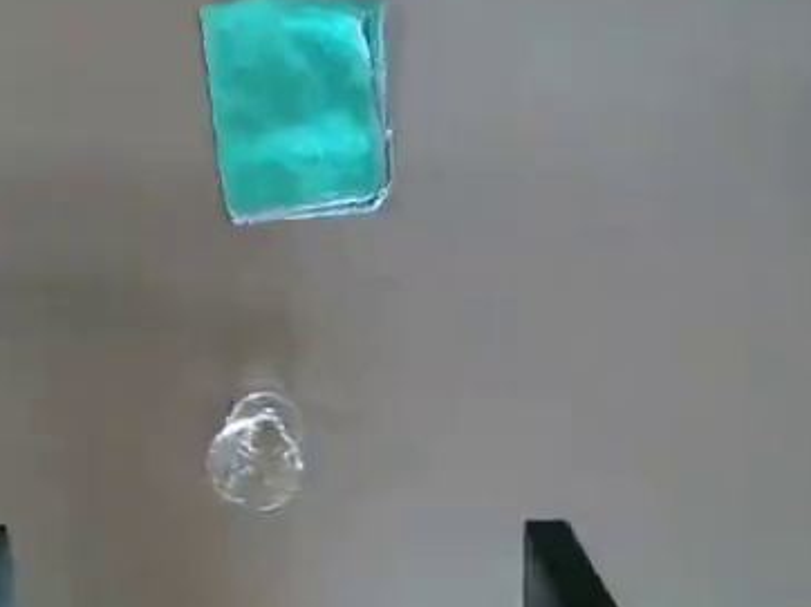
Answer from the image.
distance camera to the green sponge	0.566 meters
